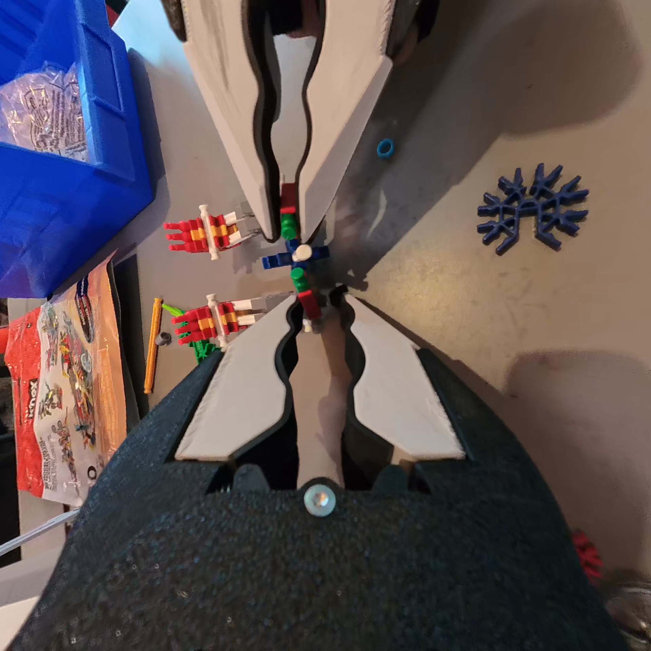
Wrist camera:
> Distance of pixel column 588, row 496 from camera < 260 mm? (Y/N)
Y
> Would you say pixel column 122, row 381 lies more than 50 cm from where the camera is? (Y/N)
N
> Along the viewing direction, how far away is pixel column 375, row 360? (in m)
0.090 m
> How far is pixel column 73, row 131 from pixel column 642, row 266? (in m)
0.407 m
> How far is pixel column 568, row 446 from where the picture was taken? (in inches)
4.4 in
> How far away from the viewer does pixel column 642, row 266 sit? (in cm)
10.3 cm
